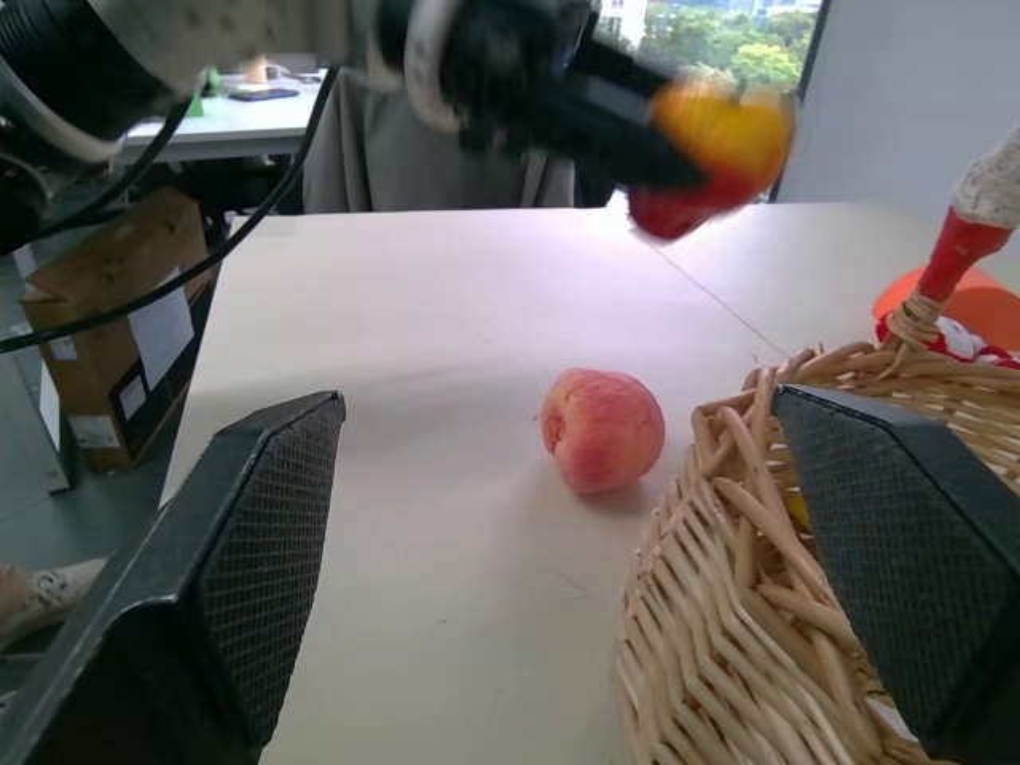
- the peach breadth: 6 centimetres
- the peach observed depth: 28 centimetres
